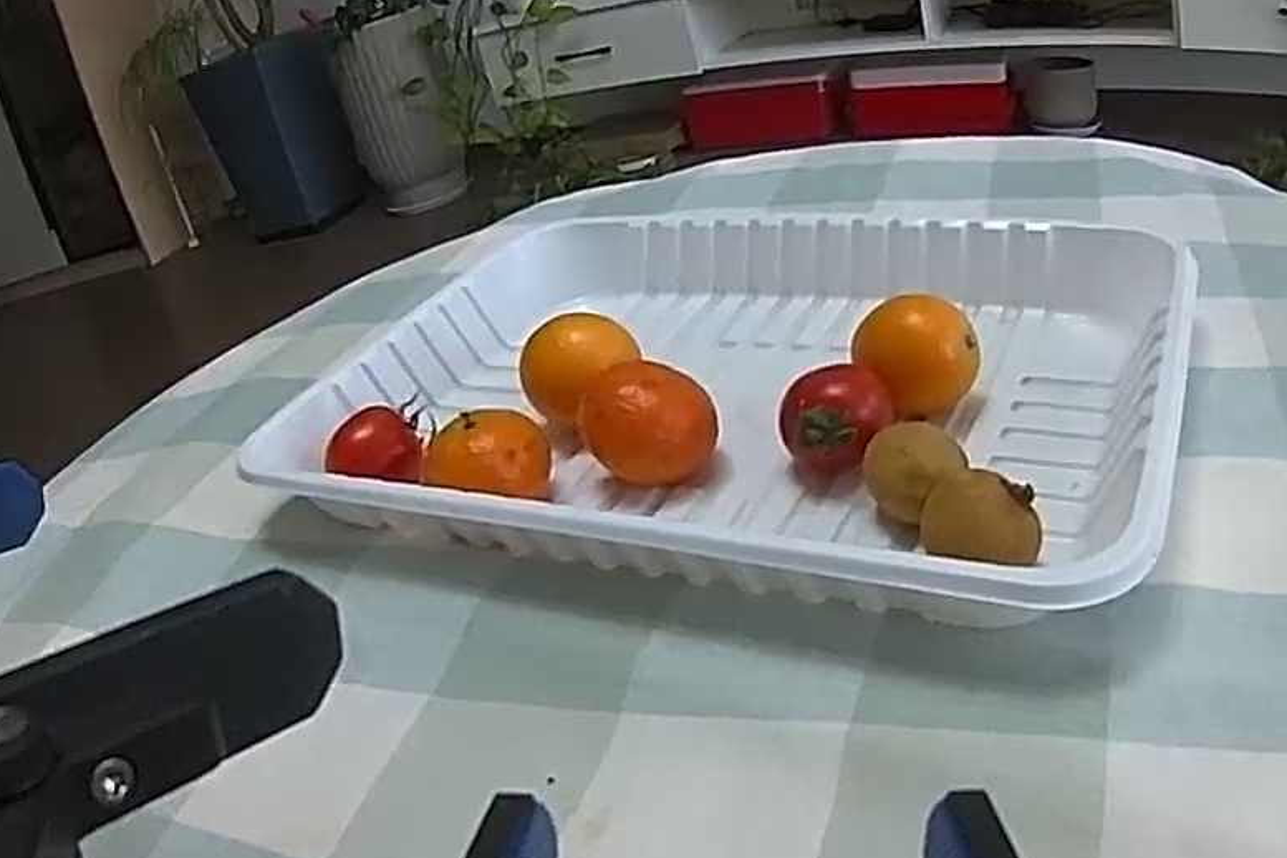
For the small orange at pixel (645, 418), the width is 4.0cm.
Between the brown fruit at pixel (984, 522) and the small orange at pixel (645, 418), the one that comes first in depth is the brown fruit.
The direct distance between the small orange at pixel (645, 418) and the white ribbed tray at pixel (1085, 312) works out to 16.6cm.
